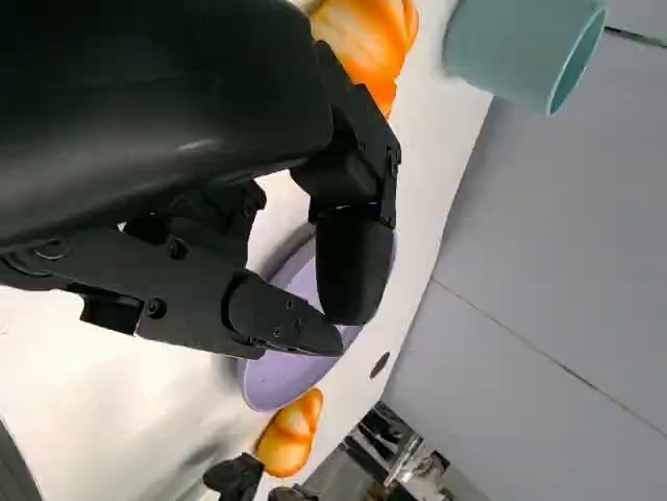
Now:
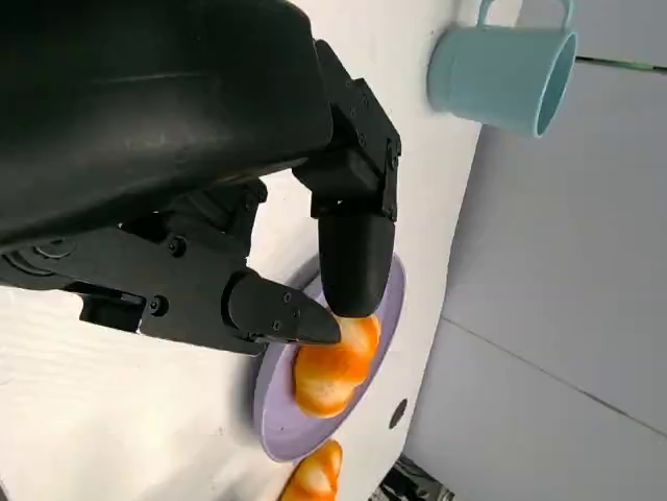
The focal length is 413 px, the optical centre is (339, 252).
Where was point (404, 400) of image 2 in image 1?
[387, 353]
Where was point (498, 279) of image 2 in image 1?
[491, 248]
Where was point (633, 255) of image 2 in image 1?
[626, 239]
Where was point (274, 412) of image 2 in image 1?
[257, 366]
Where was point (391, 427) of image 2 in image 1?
[372, 376]
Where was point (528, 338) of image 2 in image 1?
[513, 307]
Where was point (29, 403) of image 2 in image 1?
[27, 356]
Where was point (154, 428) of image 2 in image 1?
[146, 378]
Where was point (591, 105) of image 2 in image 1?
[611, 81]
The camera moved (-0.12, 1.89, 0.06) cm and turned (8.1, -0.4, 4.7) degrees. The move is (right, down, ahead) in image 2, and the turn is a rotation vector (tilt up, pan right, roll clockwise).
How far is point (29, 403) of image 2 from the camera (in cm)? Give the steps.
Match in image 1: (27, 356)
Lens distortion: small
Without the rotation = (27, 356) rotated by (-8.1, 0.4, -4.7) degrees = (28, 447)
Shift in y = 447 - 403 = 44 px
Pixels from centre = 447 - 252 = 195 px
Depth = (focal length × move down - pixels from centre × move ahead) / shift = (413 × 1.89 - 195 × 0.06) / 44 = (780.57 - 11.7) / 44 = 768.87 / 44 = 17.5 cm
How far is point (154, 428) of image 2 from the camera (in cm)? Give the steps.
Match in image 1: (146, 378)
Lens distortion: small
Without the rotation = (146, 378) rotated by (-8.1, 0.4, -4.7) degrees = (152, 461)
Shift in y = 461 - 428 = 33 px
Pixels from centre = 461 - 252 = 209 px
Depth = (focal length × move down - pixels from centre × move ahead) / shift = (413 × 1.89 - 209 × 0.06) / 33 = (780.57 - 12.54) / 33 = 768.03 / 33 = 23.3 cm
